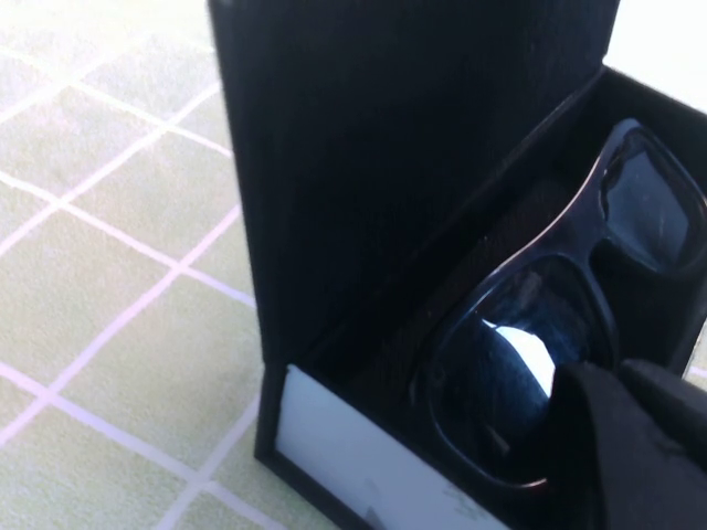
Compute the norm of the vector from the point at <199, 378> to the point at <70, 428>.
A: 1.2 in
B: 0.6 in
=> A
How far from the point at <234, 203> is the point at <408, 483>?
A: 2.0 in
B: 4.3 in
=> B
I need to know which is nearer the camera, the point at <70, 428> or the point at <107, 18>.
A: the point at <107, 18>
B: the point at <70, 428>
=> B
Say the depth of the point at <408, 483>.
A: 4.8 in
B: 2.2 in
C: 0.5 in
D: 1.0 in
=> A
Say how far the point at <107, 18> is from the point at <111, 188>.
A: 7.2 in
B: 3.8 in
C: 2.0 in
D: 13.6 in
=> B
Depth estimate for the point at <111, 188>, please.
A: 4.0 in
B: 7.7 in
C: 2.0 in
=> B
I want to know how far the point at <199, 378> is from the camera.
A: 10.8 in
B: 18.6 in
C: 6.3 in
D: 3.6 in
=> C
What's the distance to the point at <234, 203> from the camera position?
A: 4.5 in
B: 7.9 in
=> B
